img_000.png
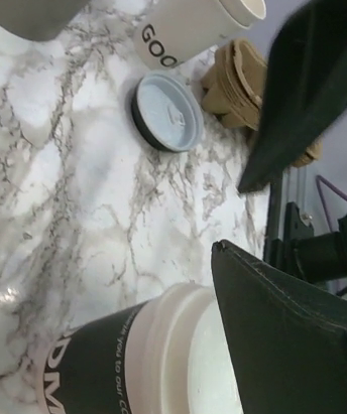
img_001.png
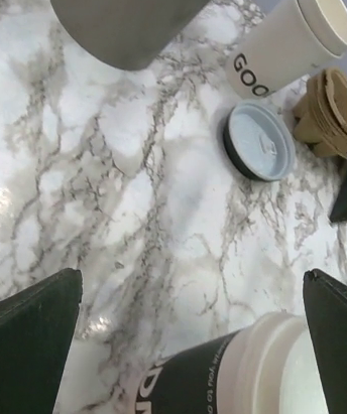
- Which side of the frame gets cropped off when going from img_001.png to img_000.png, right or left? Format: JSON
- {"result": "left"}
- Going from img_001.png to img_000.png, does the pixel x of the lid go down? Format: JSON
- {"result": "yes"}
